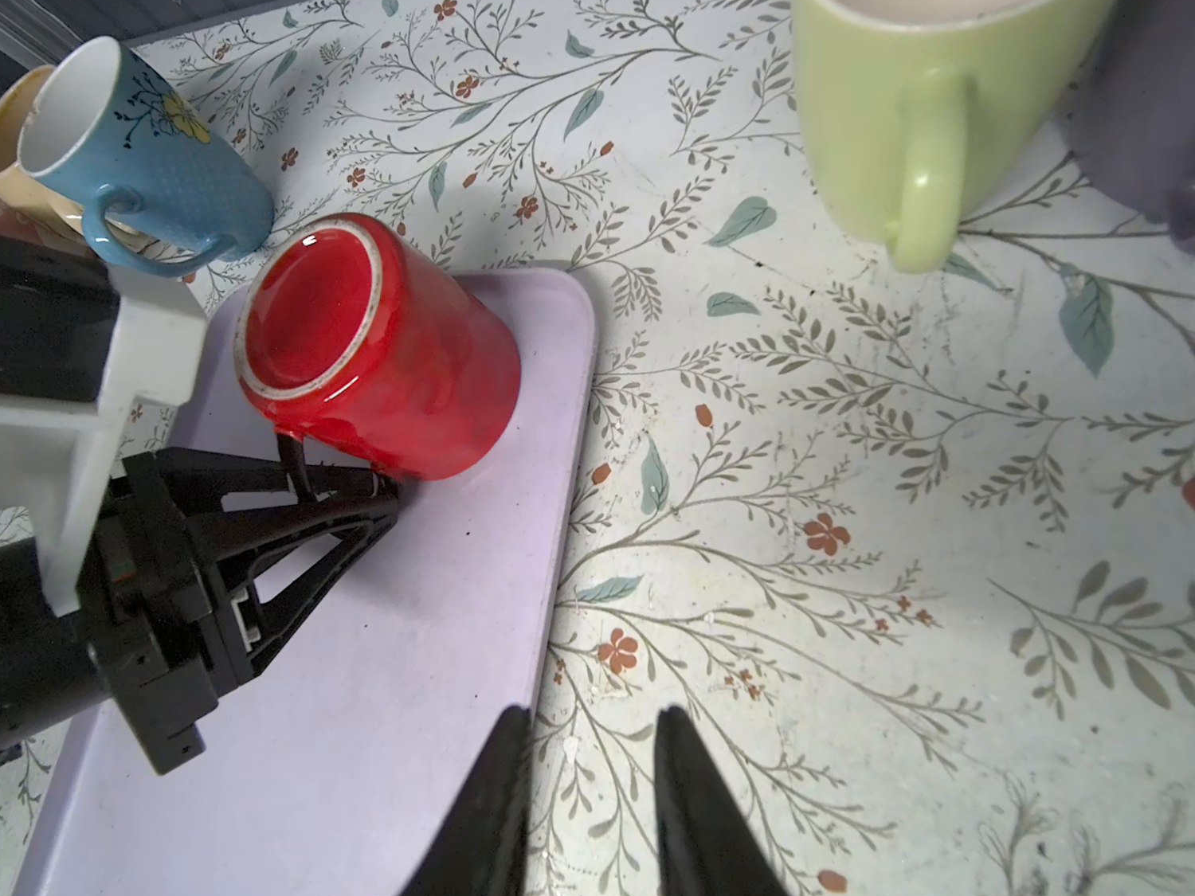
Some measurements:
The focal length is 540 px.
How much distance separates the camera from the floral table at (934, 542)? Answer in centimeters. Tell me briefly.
The depth is 18.5 cm.
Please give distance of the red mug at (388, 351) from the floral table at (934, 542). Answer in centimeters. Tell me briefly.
Somewhere around 19.9 cm.
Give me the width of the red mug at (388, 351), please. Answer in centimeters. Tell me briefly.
The red mug at (388, 351): about 7.6 cm.
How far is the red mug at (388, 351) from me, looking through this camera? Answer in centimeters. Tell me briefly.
Looks like 18.6 cm.
